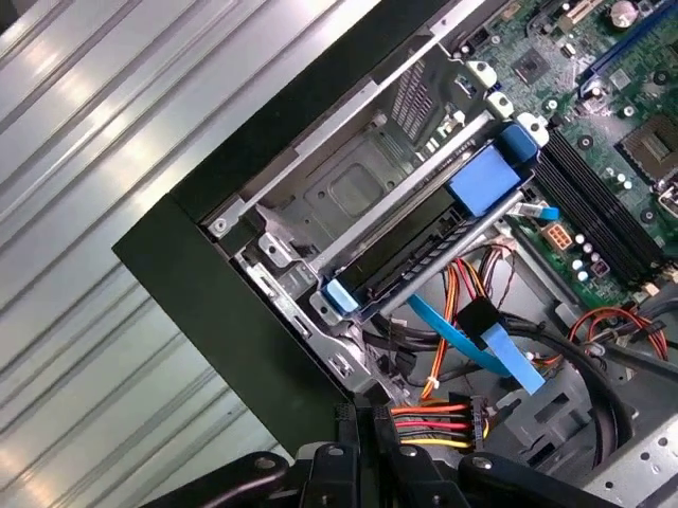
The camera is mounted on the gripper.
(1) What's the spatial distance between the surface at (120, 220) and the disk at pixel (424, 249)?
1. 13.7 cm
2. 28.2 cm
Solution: 2.
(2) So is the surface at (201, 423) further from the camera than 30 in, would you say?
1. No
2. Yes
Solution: 1.
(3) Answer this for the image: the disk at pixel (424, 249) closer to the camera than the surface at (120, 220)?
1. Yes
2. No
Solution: 1.
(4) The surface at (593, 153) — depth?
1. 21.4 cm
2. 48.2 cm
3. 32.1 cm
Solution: 3.
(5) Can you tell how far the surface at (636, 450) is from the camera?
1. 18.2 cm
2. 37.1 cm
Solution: 1.
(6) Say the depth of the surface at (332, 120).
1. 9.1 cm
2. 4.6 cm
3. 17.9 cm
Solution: 3.
